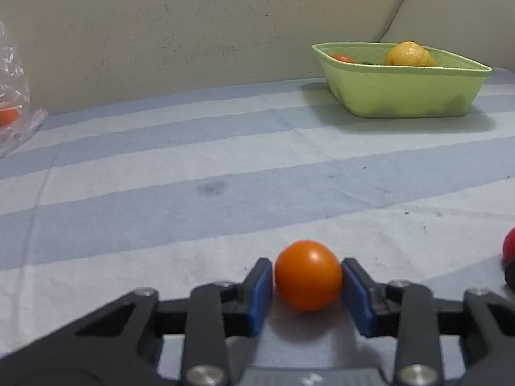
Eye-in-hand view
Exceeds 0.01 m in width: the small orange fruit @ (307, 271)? Yep.
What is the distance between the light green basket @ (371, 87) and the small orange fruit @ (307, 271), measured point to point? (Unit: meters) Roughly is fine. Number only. 0.23
